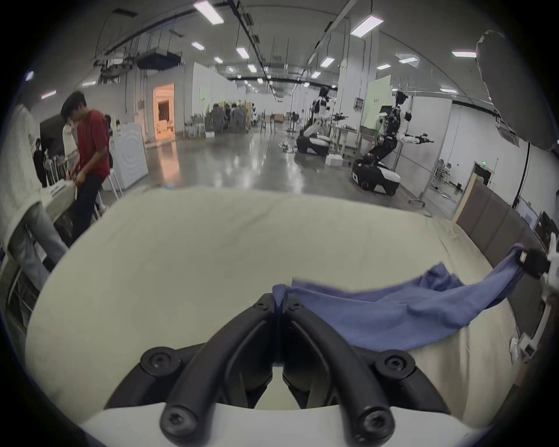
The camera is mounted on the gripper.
- Farther one, the spot at (x=314, y=205) or the spot at (x=290, y=283)?
- The spot at (x=314, y=205)
- Depth of the spot at (x=155, y=307) from the viewer in inches?
- 9.1 inches
- How far from the spot at (x=290, y=283) is the spot at (x=314, y=205) in inches?
- 14.3 inches
- How far from the camera would you say the spot at (x=388, y=140) is in inches?
- 69.2 inches
- distance from camera to the spot at (x=346, y=290) in inches?
- 12.3 inches
